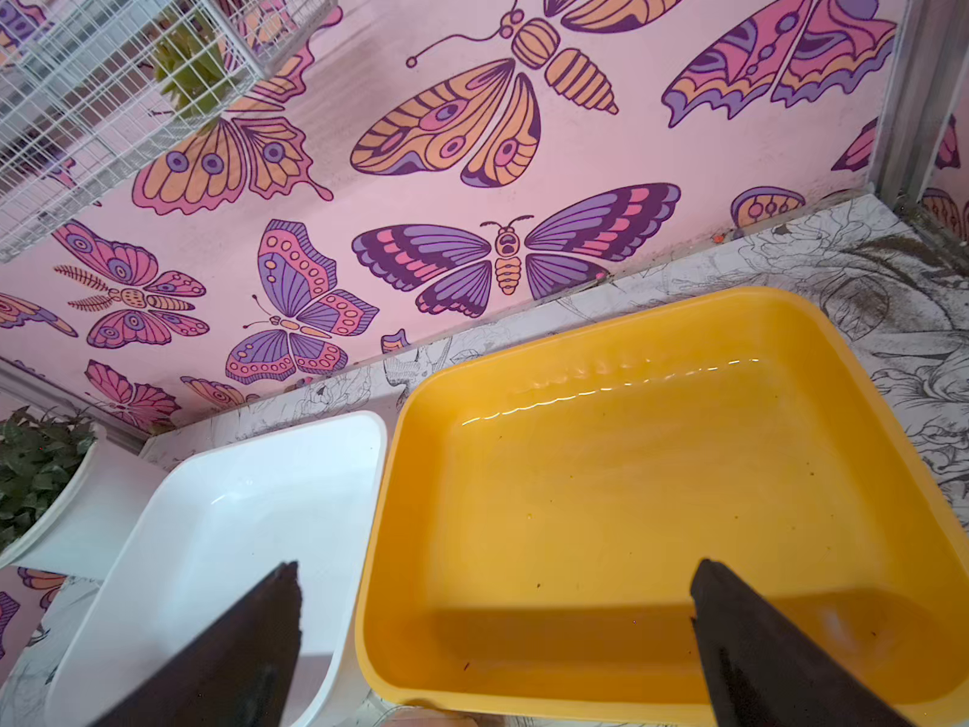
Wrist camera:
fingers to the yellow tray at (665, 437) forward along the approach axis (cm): 21.9
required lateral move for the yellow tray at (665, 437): right
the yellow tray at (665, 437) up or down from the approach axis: down
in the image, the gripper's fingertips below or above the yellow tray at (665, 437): below
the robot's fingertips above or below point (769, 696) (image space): above
